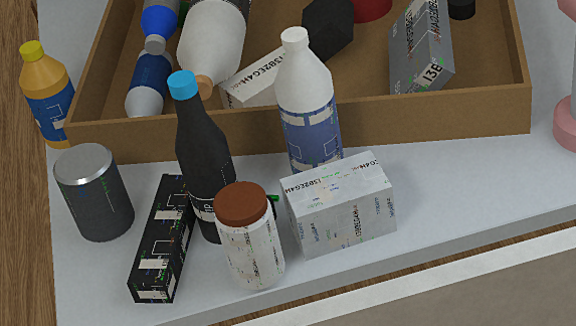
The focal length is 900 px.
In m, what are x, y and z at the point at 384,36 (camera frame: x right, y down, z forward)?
(0.142, -0.186, 1.335)

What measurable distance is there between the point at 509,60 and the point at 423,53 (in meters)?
0.16

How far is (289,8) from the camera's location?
4.696 feet

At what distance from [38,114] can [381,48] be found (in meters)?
0.50

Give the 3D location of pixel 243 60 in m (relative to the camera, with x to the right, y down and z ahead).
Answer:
(-0.067, -0.153, 1.348)

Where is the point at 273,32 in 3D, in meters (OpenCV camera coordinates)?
(-0.022, -0.201, 1.389)

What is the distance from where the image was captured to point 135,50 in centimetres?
141.5

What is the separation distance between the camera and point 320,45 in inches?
50.63

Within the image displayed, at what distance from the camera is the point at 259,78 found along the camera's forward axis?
1238mm

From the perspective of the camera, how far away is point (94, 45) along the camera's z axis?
1312 mm

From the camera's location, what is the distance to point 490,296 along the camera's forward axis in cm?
71.2

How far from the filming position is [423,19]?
119.8 centimetres

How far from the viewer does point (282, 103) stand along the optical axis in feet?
3.42

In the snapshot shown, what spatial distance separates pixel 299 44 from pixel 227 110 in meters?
0.19

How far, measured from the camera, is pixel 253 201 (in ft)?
3.13
